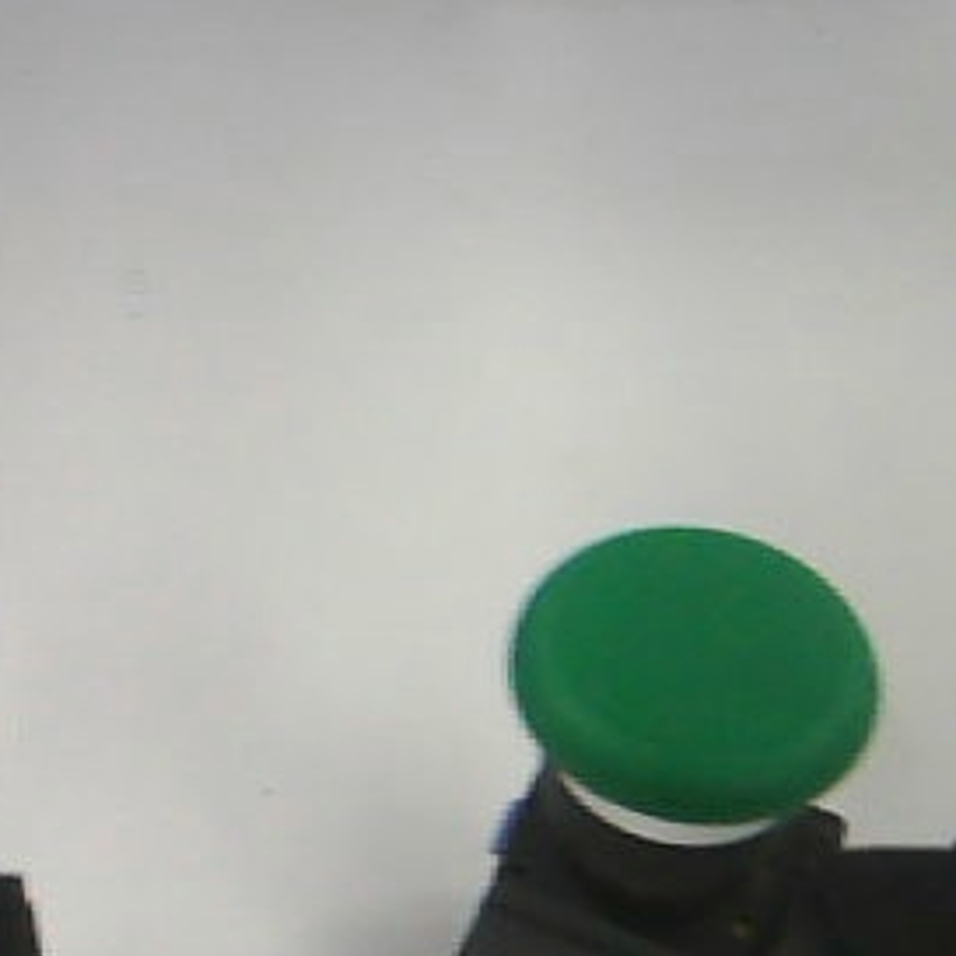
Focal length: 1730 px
What's the grasp width for the green button?
A. 0.037 meters B. 0.014 meters C. 0.023 meters D. 0.008 meters
A. 0.037 meters
Find the depth of the green button.
A. 0.095 meters B. 0.174 meters
B. 0.174 meters
